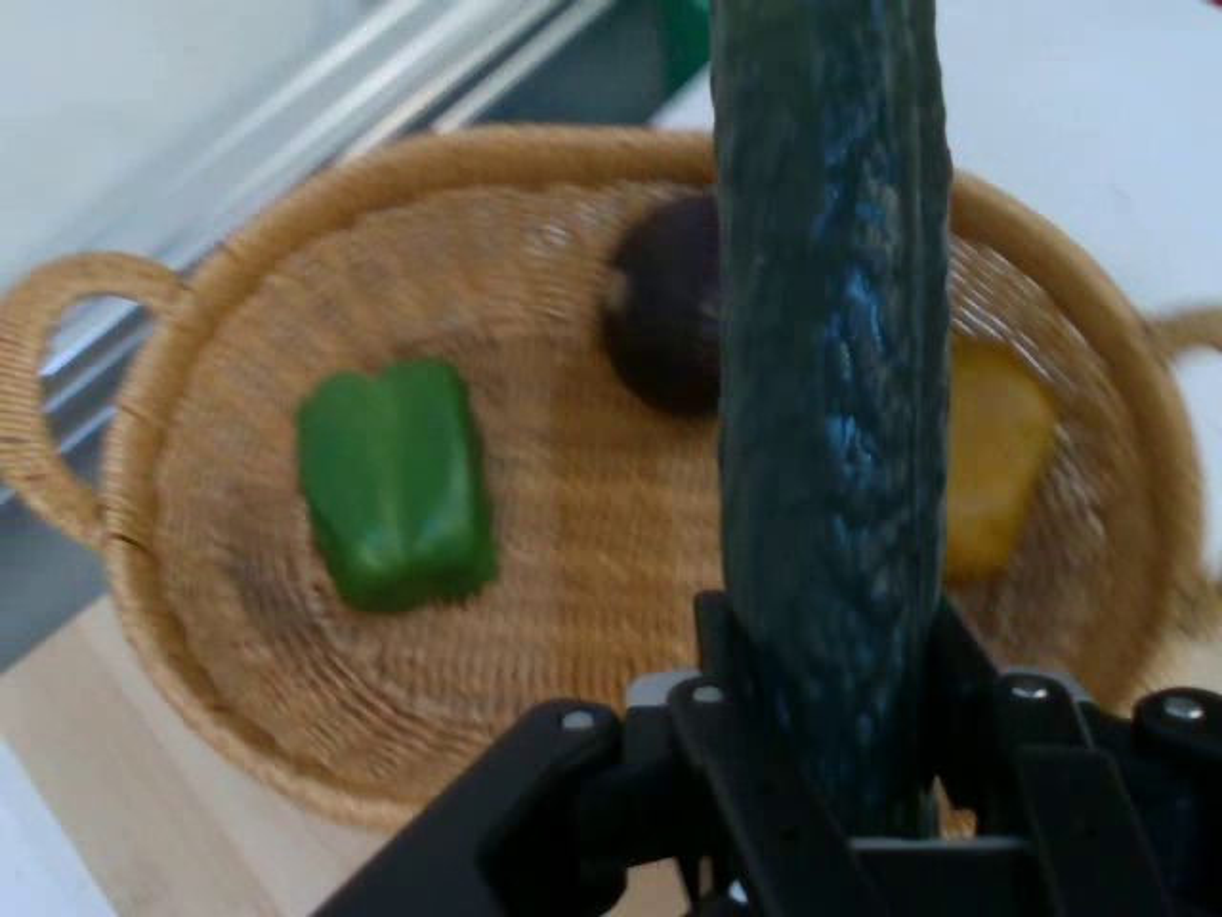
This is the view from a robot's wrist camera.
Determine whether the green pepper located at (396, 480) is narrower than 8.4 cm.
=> yes
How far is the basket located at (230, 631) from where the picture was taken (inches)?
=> It's about 16.0 in away.
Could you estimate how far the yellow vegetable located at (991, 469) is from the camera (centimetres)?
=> About 38.7 cm from the camera.
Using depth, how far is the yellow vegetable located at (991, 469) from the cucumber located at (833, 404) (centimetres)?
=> The distance is about 25.5 cm.
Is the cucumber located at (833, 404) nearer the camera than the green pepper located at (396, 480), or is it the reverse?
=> I'd say the cucumber.
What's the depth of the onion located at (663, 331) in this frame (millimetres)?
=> That's 409 mm.
